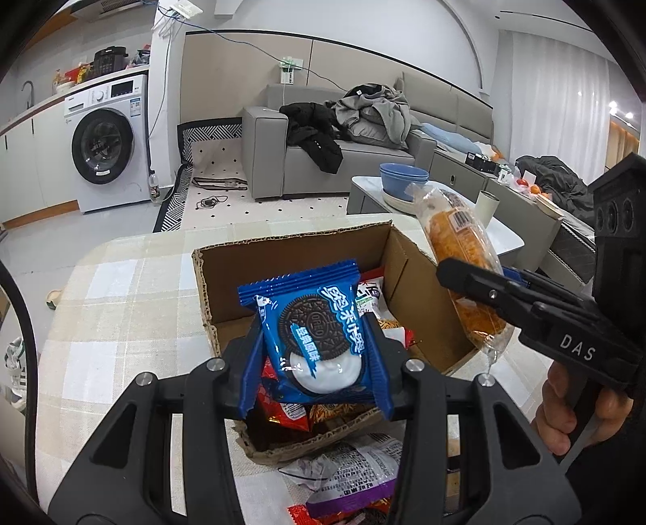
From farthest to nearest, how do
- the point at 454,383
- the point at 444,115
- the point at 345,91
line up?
1. the point at 444,115
2. the point at 345,91
3. the point at 454,383

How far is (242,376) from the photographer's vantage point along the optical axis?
0.074m

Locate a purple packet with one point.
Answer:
[351, 473]

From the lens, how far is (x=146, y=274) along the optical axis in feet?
1.197

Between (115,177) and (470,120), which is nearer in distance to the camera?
(115,177)

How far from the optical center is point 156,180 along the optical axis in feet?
5.310

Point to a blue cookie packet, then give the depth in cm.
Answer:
(313, 335), 10.2 cm

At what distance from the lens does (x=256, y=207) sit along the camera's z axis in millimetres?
1765

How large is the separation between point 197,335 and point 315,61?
2480mm

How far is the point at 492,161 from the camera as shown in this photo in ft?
4.348

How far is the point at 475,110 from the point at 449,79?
2.267 ft

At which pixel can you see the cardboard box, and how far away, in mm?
[420,290], 286 mm

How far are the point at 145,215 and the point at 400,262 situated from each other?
1920 millimetres

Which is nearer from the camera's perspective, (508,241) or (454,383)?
(454,383)

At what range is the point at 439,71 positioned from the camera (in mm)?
2184

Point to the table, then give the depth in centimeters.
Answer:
[121,307], 29.5 centimeters

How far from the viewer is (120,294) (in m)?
0.314

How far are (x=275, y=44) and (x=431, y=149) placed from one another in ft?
5.616

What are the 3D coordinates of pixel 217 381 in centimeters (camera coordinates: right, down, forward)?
(-3.2, 4.1, 6.8)

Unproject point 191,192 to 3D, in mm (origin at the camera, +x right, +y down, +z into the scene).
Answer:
(-1043, -537, 1862)

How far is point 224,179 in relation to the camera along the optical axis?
2108 mm
